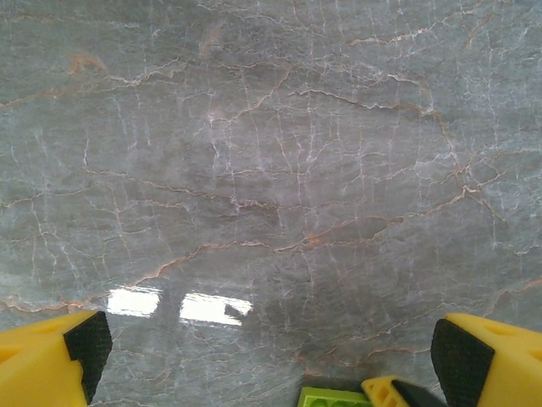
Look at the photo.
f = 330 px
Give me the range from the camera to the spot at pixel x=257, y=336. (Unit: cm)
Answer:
23.7 centimetres
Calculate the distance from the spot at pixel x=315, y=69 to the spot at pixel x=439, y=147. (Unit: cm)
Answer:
10.7 centimetres
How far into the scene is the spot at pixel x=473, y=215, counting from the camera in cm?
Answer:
25.3 centimetres
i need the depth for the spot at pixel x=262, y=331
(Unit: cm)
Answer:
23.7 centimetres
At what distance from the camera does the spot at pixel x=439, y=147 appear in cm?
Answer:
24.0 centimetres
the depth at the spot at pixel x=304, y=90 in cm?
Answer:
21.8 centimetres
